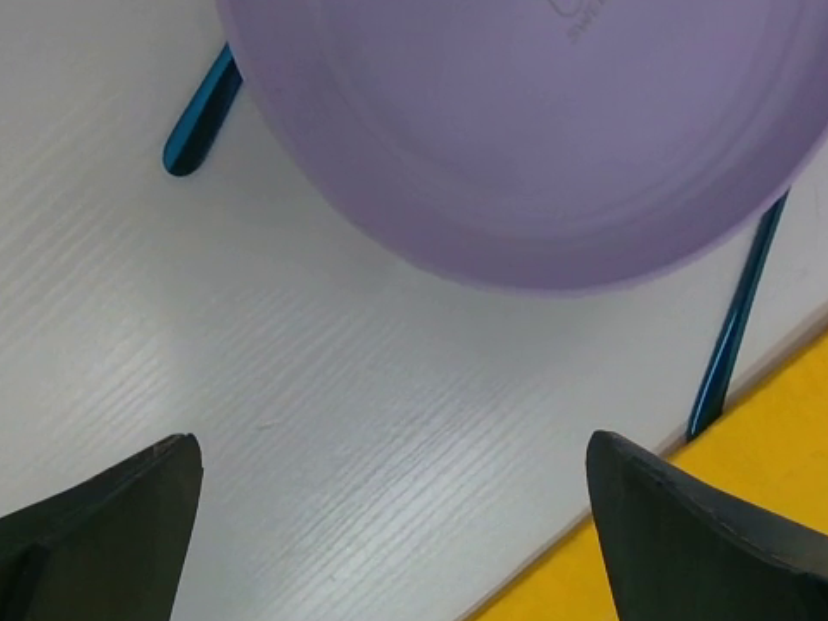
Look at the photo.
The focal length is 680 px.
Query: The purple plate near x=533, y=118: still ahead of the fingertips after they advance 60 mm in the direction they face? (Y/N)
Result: Y
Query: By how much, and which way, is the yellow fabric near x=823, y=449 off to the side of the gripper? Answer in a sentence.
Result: The side offset from the fingertips to the yellow fabric works out to 172 mm to the right.
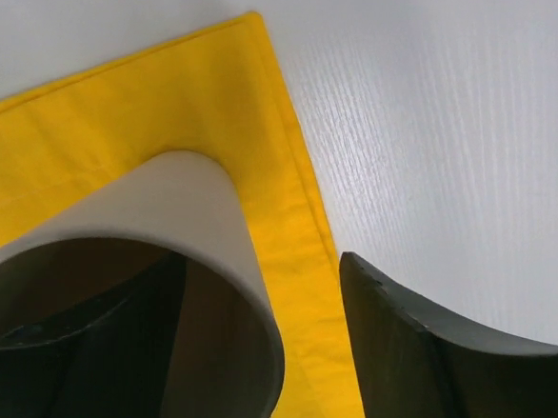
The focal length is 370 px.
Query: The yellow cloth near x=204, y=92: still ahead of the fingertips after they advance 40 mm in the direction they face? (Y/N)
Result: Y
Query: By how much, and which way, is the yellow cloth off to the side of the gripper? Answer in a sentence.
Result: The side offset from the fingertips to the yellow cloth works out to 30 mm to the left.
